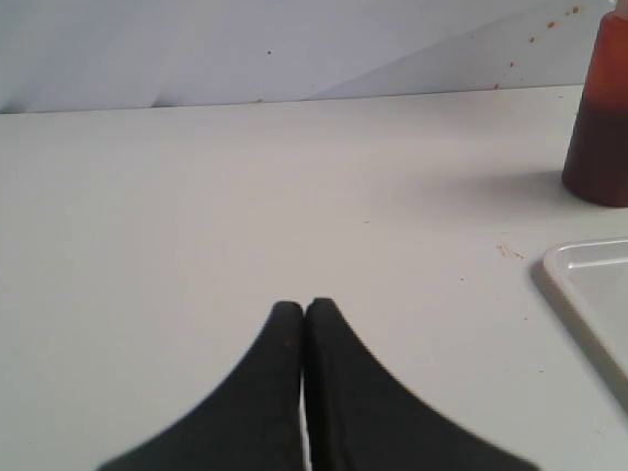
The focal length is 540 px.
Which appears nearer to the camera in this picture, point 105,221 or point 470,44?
point 105,221

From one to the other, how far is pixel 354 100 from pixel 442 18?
0.443 ft

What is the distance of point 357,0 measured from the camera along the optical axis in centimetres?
60.5

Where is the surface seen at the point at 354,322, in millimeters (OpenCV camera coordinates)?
(27, 57, 359)

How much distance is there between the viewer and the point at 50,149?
58.1cm

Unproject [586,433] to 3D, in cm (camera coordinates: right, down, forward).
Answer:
(14.2, 10.3, 29.2)

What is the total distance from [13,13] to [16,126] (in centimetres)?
12.6

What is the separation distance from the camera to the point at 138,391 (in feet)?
1.05

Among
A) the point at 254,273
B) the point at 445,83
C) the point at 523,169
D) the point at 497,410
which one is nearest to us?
the point at 497,410

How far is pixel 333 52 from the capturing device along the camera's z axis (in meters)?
0.64

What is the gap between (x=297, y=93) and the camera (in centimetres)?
66.9

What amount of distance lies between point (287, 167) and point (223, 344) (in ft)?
0.77

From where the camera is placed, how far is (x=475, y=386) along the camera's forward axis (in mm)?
317

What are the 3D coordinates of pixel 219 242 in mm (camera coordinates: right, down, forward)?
(-77, 6, 436)

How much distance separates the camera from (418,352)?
338mm

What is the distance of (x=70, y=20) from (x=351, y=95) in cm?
33.7

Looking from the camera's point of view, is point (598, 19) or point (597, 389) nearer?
point (597, 389)

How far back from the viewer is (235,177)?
520mm

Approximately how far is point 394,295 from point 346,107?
33.3 centimetres

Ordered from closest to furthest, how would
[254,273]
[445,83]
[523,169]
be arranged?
[254,273], [523,169], [445,83]

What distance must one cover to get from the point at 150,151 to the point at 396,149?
0.853 ft

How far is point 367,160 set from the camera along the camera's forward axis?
0.54 m

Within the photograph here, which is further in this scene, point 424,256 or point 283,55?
point 283,55
